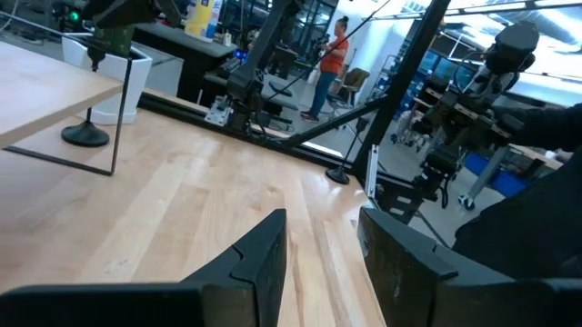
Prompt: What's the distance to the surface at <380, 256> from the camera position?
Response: Around 3.4 inches.

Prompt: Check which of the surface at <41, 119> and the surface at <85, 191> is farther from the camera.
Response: The surface at <85, 191>.

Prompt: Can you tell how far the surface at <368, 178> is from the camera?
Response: Around 31.2 inches.

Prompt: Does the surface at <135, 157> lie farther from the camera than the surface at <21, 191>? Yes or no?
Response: Yes.

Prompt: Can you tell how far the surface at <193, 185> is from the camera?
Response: Around 19.9 inches.

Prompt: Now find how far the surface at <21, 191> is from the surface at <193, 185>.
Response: Around 8.6 inches.

